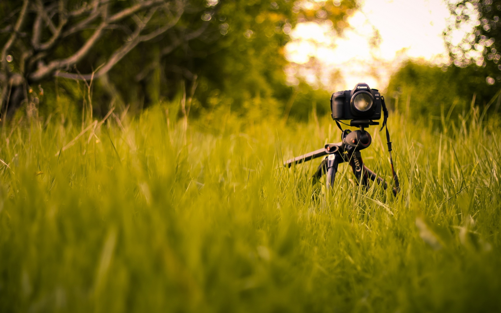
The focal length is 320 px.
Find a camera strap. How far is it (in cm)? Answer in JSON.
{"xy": [388, 144], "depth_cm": 95.1}
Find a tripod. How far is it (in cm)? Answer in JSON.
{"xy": [347, 156], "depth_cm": 98.6}
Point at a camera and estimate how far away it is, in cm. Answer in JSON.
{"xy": [357, 105], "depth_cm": 95.6}
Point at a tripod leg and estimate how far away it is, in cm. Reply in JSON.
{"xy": [359, 169], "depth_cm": 99.0}
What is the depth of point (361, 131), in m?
0.956
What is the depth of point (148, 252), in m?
0.509
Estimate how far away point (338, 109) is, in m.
0.985
